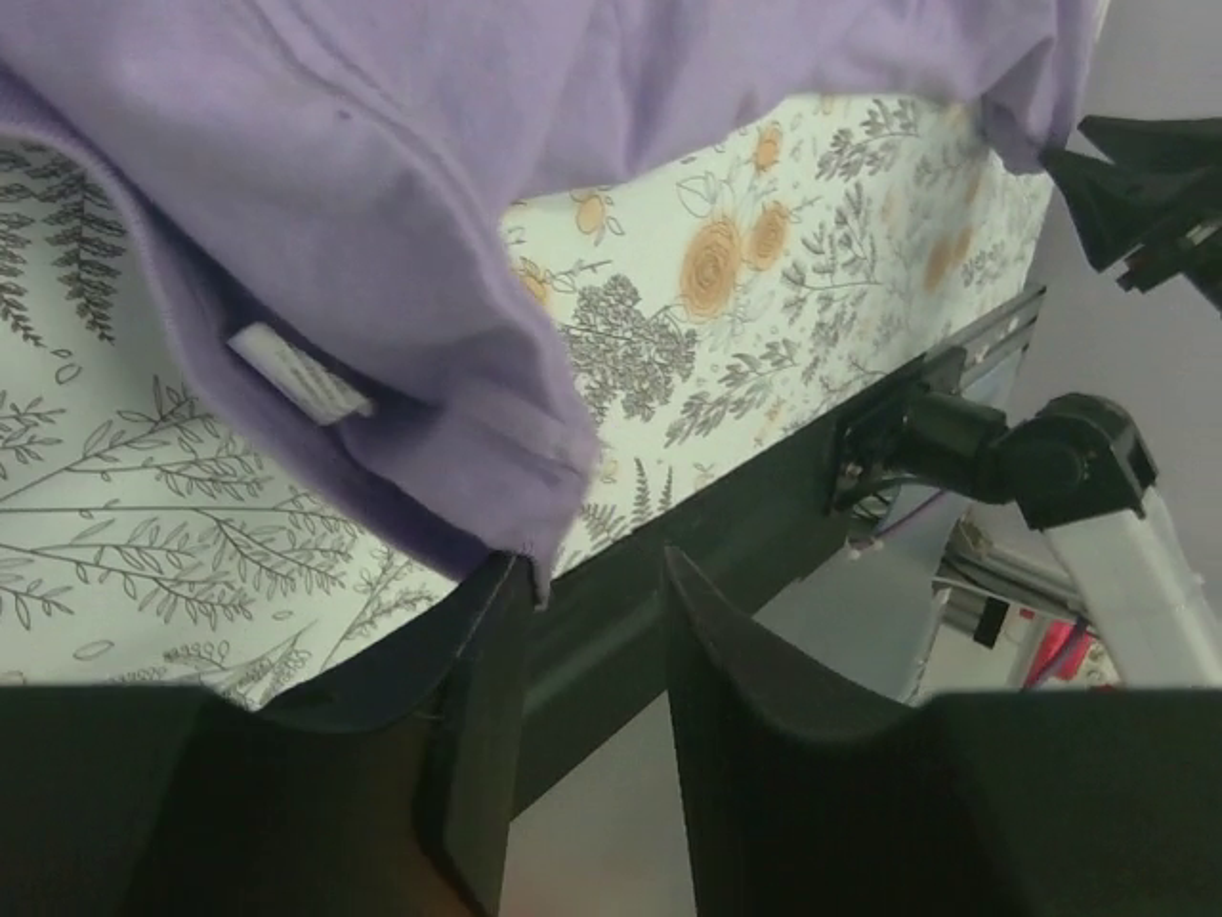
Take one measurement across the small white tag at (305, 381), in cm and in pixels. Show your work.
True size ≈ 2.5 cm
Edges: (242, 331), (348, 416)
Size in the image = sqrt((348 - 242)^2 + (416 - 331)^2) = 136 px
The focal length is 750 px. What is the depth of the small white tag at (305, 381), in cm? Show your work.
Depth = focal length * true size / size in the image = 750 * 2.5 / 136 = 13.8 cm
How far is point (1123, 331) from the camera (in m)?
0.675
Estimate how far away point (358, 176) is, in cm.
12.8
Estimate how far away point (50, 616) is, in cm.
16.8
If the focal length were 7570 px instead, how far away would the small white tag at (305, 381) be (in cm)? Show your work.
Depth = focal length * true size / size in the image = 7570 * 2.5 / 136 = 139.2 cm
